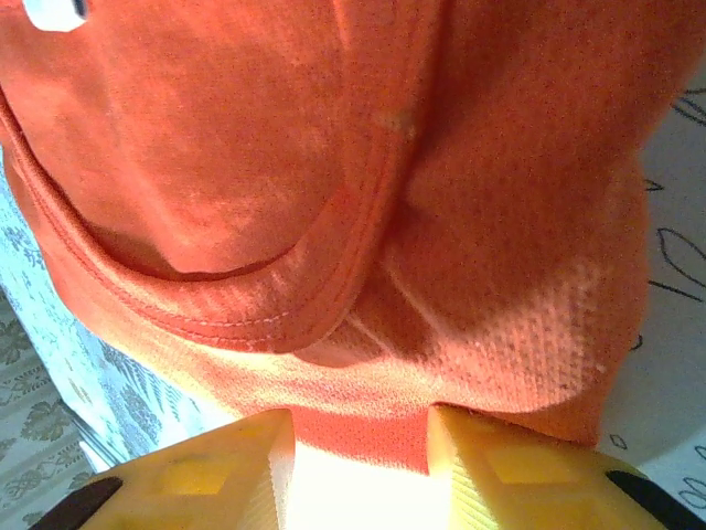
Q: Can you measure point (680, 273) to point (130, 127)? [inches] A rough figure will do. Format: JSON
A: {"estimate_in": 4}
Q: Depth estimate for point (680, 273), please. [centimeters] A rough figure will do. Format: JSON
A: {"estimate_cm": 6}
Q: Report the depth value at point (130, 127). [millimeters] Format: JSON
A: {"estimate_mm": 97}
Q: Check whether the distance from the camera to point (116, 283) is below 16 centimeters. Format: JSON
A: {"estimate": true}
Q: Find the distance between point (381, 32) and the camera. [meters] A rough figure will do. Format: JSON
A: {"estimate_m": 0.06}
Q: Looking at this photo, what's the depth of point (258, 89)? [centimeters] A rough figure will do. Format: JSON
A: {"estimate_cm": 8}
